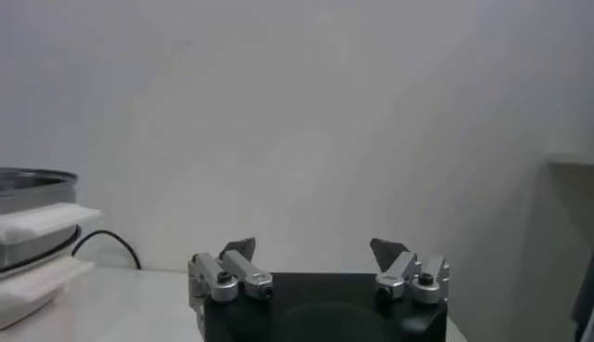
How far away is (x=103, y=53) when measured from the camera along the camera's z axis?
1.997 feet

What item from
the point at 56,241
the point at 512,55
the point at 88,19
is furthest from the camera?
the point at 88,19

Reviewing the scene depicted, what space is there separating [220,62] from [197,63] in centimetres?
4.7

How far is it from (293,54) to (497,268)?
54.9 cm

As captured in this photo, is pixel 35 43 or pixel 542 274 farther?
pixel 35 43

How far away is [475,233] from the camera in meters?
0.56

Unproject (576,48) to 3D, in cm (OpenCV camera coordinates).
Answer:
(47.4, -21.2, 51.9)

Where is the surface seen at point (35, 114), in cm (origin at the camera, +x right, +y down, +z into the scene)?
(-55.6, -12.1, 63.3)

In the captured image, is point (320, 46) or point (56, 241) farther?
point (320, 46)

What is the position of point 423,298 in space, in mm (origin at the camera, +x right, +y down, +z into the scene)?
(56, 57, 137)

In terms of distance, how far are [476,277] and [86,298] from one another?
0.69 metres

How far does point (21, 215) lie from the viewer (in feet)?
0.92

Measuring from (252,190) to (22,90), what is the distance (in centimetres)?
53.0

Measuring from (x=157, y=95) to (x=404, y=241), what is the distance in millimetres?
561

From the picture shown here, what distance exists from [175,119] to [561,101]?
711 millimetres

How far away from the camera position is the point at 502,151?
540 millimetres

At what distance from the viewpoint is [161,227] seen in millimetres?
620

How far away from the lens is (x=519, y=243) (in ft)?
1.81

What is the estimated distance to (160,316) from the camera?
18.90 inches

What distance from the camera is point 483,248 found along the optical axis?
1.837 feet

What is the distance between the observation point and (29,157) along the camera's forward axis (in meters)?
0.64

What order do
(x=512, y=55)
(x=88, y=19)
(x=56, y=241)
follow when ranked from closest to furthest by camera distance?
(x=56, y=241) < (x=512, y=55) < (x=88, y=19)
